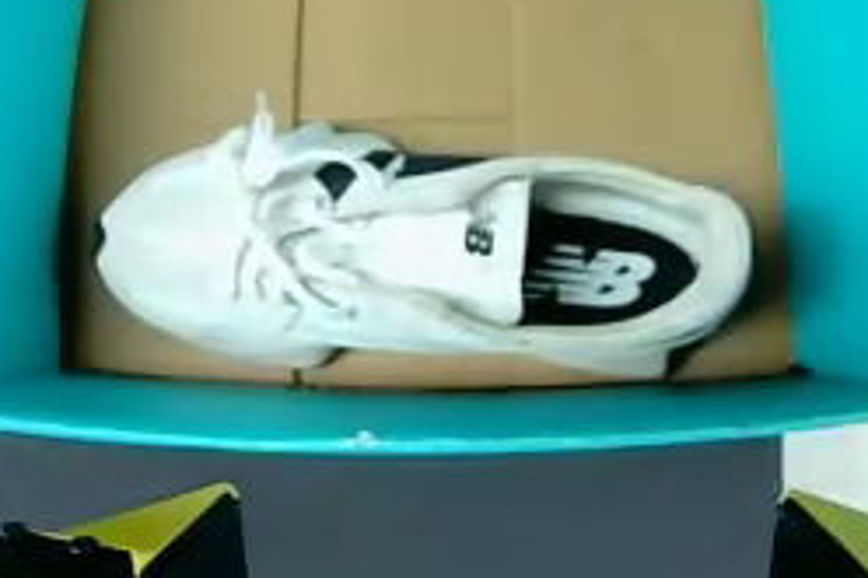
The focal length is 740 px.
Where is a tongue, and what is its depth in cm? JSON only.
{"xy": [456, 253], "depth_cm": 26.3}
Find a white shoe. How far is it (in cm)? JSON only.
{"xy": [271, 246], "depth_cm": 27.7}
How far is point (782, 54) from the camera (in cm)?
36.0
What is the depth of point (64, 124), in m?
0.358
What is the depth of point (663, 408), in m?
0.260
